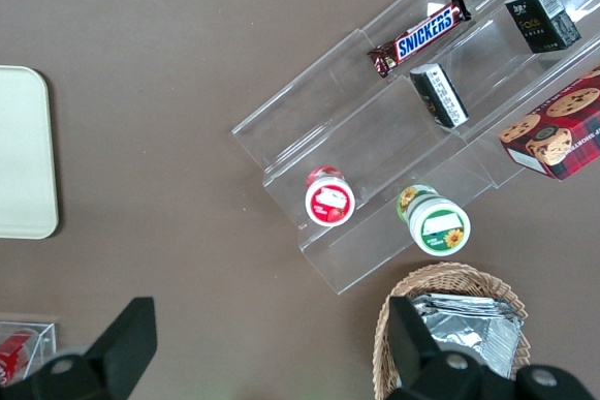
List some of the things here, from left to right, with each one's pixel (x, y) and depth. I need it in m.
- white round container: [329, 201]; 0.402 m
- chocolate bar: [433, 84]; 0.432 m
- white round container: [438, 226]; 0.370 m
- silver foil package: [492, 328]; 0.583 m

